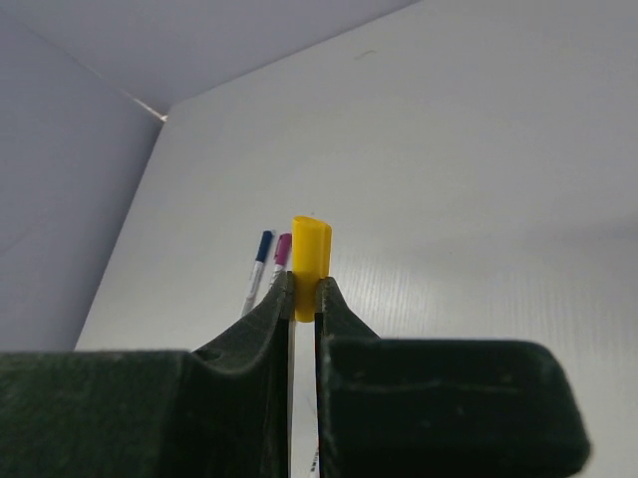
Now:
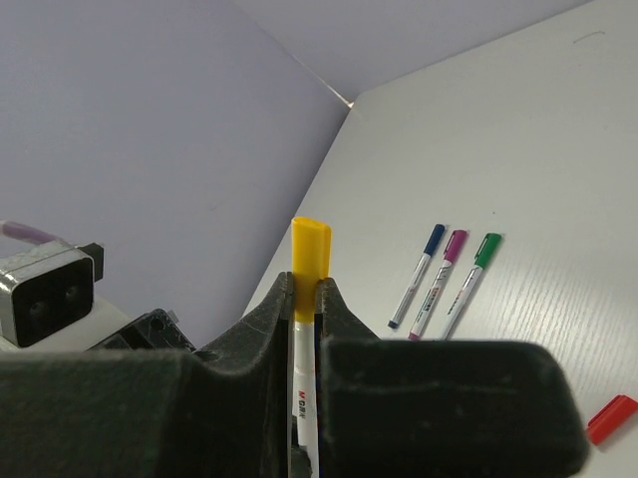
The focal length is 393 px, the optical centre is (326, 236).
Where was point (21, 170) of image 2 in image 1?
out of view
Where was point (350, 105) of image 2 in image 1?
[163, 118]
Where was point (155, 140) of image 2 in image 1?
out of view
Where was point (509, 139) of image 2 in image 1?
[317, 145]
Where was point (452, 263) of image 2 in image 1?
[283, 266]
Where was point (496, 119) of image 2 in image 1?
[304, 127]
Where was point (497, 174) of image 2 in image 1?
[311, 178]
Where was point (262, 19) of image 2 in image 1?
[37, 22]
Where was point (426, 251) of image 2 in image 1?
[258, 259]
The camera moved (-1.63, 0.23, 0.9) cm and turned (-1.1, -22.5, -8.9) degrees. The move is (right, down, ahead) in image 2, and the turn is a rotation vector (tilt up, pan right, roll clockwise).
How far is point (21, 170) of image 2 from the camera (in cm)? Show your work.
Match in image 1: out of view, so can't triangulate
Estimated depth ≈ 61.2 cm
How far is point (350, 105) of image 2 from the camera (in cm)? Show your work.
Match in image 1: (163, 118)
Lens distortion: small
Corrected for the turn = (163, 118) rotated by (1.1, 22.5, 8.9) degrees = (344, 107)
Parallax in x = 344 - 350 = -6 px, too small to triangulate
Estimated depth ≈ 96.3 cm
